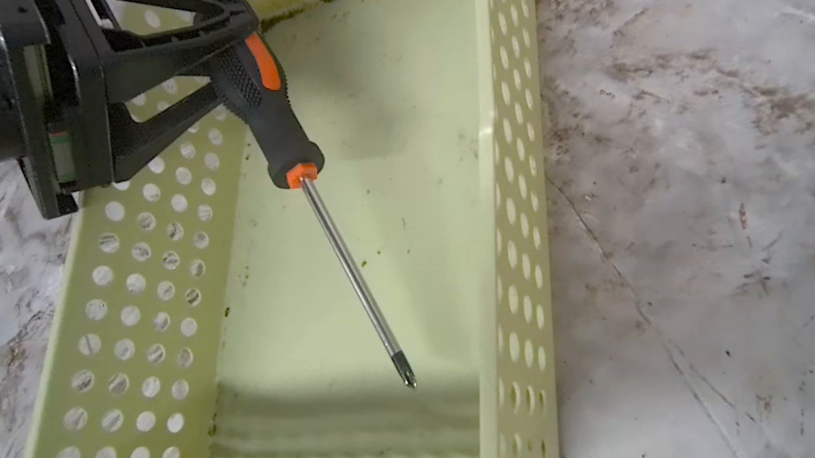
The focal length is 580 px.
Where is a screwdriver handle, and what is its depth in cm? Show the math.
Position in the image: (248, 75)
Edge pixels: (229, 47), (310, 178)
Apparent span = √((310 − 229)² + (178 − 47)²) = 154 px
True span ≈ 6.6 cm
Distance = focal length × true span ÷ apparent span = 580 × 6.6 ÷ 154 = 24.9 cm
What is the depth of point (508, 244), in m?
0.195
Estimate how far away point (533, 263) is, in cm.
21.9
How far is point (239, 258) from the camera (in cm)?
32.7
